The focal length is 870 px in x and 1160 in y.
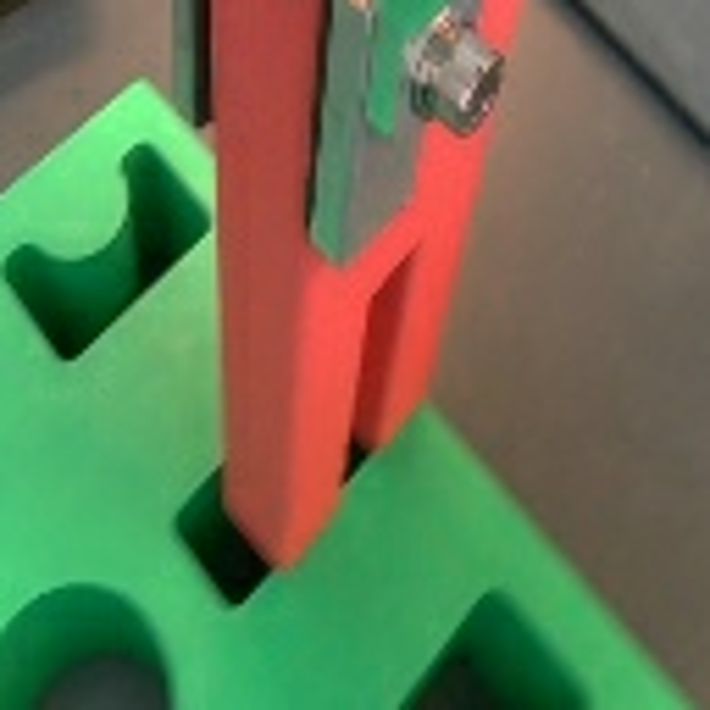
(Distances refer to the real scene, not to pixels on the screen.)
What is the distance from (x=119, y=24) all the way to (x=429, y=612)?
0.25 metres

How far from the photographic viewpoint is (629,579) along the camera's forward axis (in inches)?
11.99

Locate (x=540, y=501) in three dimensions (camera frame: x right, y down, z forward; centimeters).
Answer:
(6.3, 3.8, 31.2)

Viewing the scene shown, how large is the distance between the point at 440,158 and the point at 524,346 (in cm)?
16.6

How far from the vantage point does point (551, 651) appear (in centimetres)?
24.2

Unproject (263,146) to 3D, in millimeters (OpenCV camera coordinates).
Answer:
(-16, -26, 144)

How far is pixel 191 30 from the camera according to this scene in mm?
135

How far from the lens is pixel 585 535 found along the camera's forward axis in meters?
0.31

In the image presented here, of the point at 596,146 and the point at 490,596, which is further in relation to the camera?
the point at 596,146

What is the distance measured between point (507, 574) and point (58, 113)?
23.4 centimetres

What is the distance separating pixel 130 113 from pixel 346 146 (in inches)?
7.35

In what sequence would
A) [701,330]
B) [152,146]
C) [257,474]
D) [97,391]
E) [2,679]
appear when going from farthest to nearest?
[701,330]
[152,146]
[97,391]
[2,679]
[257,474]

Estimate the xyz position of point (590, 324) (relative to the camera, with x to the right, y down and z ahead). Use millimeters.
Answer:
(87, -9, 343)

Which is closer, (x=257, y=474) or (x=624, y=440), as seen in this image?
(x=257, y=474)

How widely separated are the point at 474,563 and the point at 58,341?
0.15 m

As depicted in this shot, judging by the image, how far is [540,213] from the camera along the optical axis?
14.21 inches

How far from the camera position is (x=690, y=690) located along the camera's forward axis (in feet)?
0.96

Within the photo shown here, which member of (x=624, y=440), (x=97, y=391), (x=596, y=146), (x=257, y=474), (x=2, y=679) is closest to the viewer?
(x=257, y=474)

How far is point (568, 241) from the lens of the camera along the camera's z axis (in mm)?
357

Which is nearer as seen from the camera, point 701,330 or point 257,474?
point 257,474

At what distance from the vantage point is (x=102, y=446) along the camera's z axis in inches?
9.75

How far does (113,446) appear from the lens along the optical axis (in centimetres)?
24.8

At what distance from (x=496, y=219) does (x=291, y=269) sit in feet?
0.70
